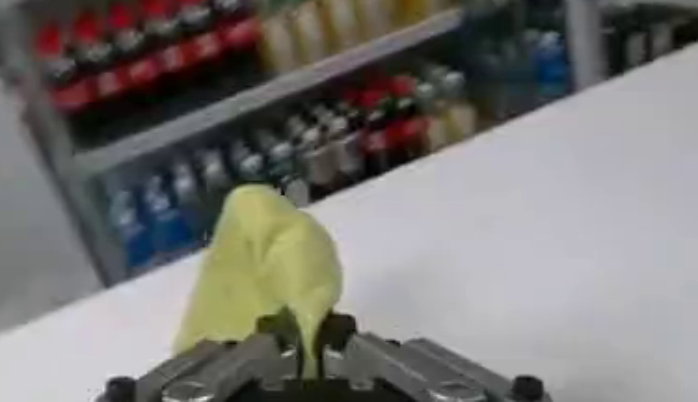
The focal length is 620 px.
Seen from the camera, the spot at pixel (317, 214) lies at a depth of 59.9 cm.
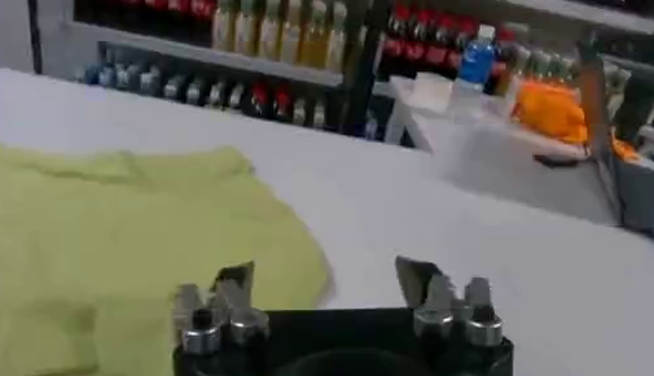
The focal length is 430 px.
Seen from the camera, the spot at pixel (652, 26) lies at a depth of 139.1 cm.
